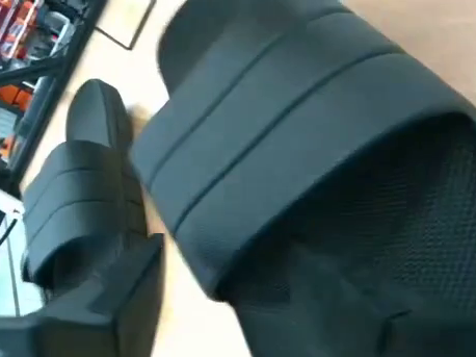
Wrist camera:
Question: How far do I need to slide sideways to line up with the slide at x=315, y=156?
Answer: Maybe 25 mm right.

